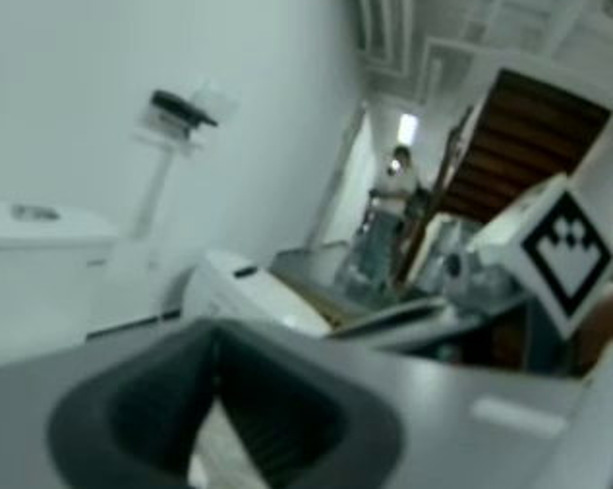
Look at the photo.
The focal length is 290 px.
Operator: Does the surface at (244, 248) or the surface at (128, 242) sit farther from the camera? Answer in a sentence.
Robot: The surface at (244, 248) is more distant.
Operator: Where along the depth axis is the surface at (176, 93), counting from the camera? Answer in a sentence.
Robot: The depth is 0.833 metres.
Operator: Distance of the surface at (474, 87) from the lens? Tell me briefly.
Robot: Around 2.676 metres.
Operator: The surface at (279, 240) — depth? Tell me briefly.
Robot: Maybe 2.503 metres.
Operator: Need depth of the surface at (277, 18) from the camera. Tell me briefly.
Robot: Close to 1.142 metres.
